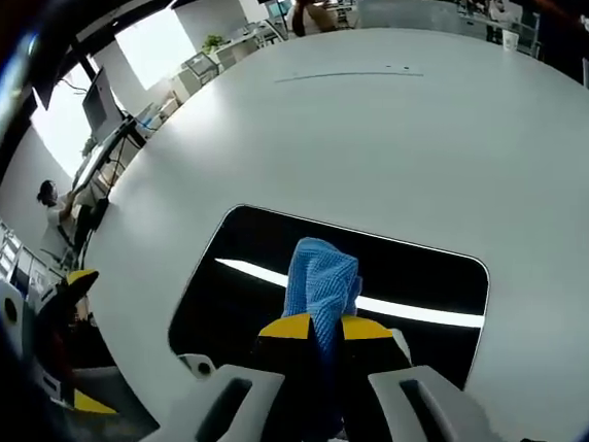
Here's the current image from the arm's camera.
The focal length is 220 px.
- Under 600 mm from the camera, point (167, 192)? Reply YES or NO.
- YES
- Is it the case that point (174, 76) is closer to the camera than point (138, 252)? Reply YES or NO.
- NO
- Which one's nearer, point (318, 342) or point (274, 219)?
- point (318, 342)
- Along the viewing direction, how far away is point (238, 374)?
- ~54 mm
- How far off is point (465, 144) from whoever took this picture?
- ~168 mm
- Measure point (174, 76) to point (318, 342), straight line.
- ~4721 mm
